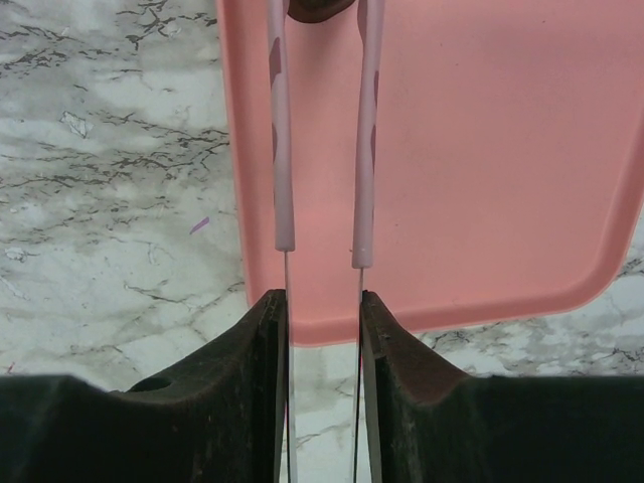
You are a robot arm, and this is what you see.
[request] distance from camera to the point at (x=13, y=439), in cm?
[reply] The camera is 3 cm from the point at (x=13, y=439).
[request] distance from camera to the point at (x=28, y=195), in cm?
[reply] The camera is 19 cm from the point at (x=28, y=195).
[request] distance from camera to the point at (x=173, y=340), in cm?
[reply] The camera is 24 cm from the point at (x=173, y=340).
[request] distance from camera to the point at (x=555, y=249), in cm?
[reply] The camera is 25 cm from the point at (x=555, y=249).
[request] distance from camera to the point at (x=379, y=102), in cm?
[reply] The camera is 20 cm from the point at (x=379, y=102).
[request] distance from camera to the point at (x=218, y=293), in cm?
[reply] The camera is 23 cm from the point at (x=218, y=293).
